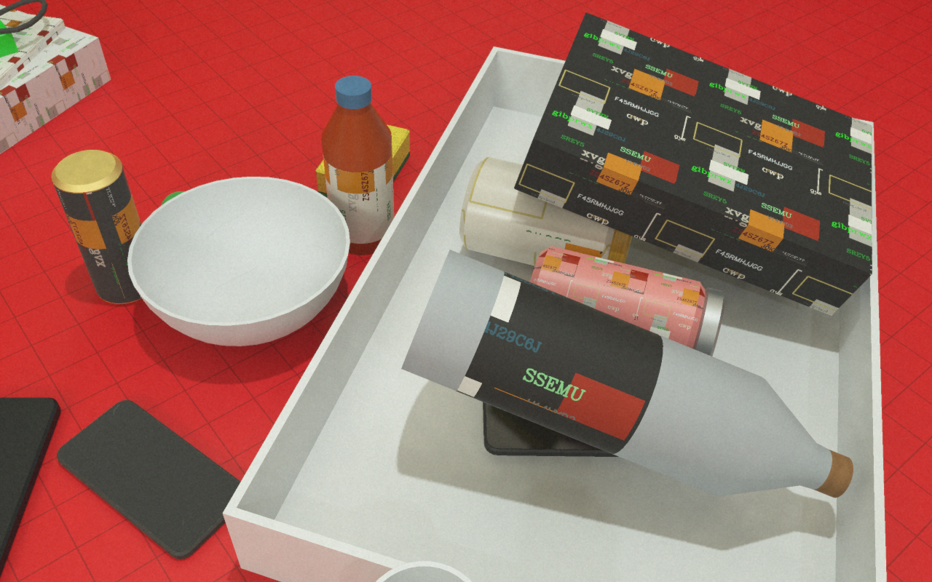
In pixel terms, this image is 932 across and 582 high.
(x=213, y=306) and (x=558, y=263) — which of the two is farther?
(x=213, y=306)

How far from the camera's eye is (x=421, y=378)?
70.2 cm

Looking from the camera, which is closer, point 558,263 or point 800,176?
point 558,263

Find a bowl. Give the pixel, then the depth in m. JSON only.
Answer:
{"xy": [240, 259], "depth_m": 0.783}

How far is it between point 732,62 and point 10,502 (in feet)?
3.020

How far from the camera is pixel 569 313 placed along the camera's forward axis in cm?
55.7

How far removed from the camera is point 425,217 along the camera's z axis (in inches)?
31.79

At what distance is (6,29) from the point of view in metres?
0.882

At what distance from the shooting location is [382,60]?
104.6 cm

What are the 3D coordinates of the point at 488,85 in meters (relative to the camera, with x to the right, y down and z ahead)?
(0.024, -0.224, 0.926)

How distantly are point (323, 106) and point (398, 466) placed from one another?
0.489 meters

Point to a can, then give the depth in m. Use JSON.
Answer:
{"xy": [100, 219], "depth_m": 0.677}

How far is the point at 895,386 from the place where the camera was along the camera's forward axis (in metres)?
0.719

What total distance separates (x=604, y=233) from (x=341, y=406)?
264 millimetres

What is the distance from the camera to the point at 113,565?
584 millimetres

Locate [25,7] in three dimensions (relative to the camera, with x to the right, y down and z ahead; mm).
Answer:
(-569, -367, 1101)

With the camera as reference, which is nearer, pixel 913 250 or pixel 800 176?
pixel 800 176

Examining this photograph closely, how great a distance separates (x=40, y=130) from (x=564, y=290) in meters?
0.630

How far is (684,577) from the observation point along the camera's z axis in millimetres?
590
